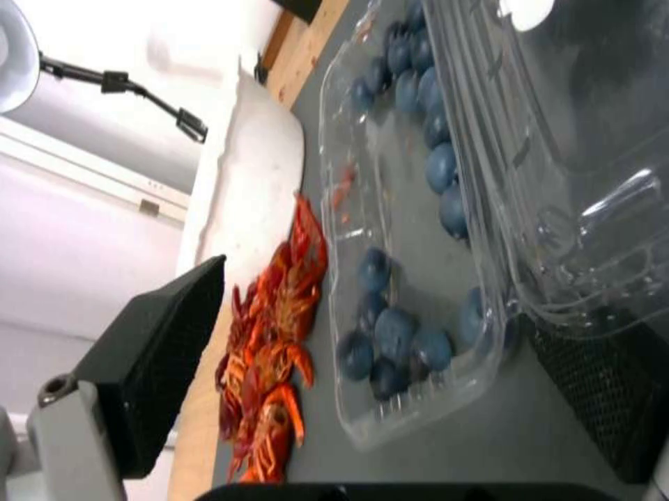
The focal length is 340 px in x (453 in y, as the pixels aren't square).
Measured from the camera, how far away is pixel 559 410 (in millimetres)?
111

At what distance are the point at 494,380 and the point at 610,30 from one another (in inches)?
4.10

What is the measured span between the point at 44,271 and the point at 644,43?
1.178 metres

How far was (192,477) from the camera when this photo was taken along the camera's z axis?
528 millimetres

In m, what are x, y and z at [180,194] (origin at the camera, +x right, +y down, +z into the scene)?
(-0.431, -0.127, 0.930)

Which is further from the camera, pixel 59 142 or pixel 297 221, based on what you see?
pixel 59 142

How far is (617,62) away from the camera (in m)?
0.115

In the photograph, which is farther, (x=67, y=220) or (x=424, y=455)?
(x=67, y=220)

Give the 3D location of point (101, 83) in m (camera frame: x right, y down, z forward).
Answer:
(-0.424, -0.235, 0.602)

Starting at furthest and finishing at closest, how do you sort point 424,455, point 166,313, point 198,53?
point 198,53, point 424,455, point 166,313

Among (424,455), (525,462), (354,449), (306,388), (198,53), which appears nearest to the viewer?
(525,462)

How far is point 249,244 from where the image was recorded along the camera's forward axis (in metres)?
0.340

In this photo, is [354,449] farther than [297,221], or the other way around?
[297,221]

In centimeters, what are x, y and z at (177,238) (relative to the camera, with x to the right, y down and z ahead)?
(-43.4, -3.6, 92.1)

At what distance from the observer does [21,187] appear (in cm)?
78.0

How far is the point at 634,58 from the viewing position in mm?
111

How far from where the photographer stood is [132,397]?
2.77 inches

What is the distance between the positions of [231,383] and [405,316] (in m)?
0.258

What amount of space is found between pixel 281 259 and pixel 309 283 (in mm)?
54

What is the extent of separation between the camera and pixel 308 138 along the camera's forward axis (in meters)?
0.384

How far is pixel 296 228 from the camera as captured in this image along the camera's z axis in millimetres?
292

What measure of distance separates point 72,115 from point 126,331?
3.290 feet

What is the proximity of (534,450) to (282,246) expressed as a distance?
24.2 centimetres
